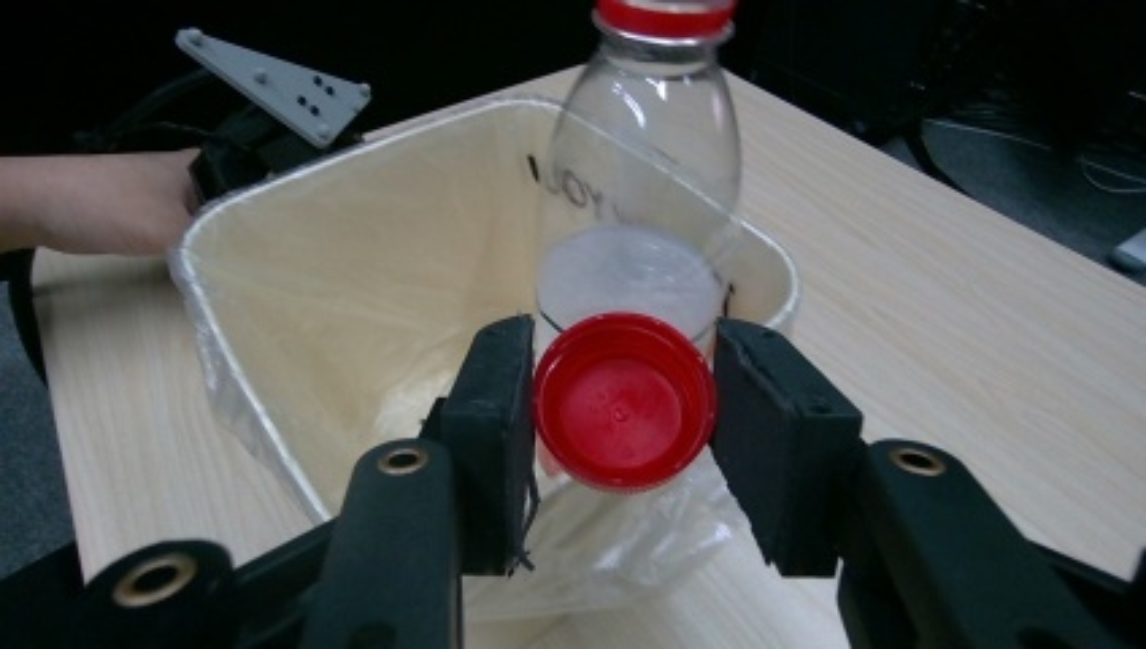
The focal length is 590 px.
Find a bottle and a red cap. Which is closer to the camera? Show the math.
Bottle: pixel (639, 223), depth ~ 15.3 cm
Red cap: pixel (623, 379), depth ~ 9.8 cm
Comparison: 9.8 < 15.3
Closer: red cap
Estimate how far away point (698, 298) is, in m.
0.171
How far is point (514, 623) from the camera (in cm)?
23.8
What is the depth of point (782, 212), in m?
0.443
